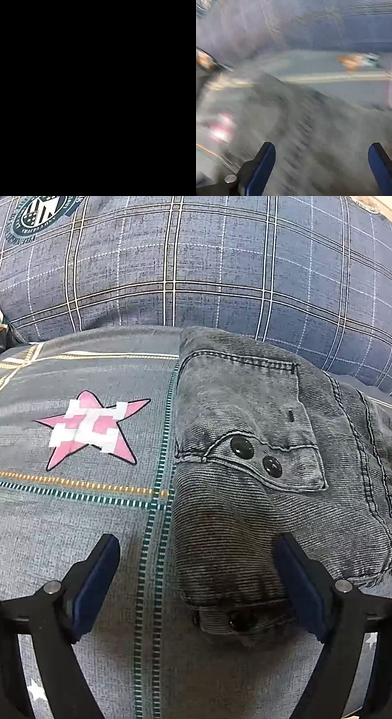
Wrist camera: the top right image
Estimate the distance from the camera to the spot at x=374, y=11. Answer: About 29.5 centimeters
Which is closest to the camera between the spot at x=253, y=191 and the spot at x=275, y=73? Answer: The spot at x=253, y=191
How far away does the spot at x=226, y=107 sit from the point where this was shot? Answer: About 39.0 centimeters
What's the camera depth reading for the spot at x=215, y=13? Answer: About 44.6 centimeters
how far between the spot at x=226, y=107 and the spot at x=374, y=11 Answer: About 40.2 centimeters
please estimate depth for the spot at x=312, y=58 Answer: About 39.3 centimeters
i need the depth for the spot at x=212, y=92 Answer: About 48.8 centimeters
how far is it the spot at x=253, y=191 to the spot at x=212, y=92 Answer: About 47.8 centimeters
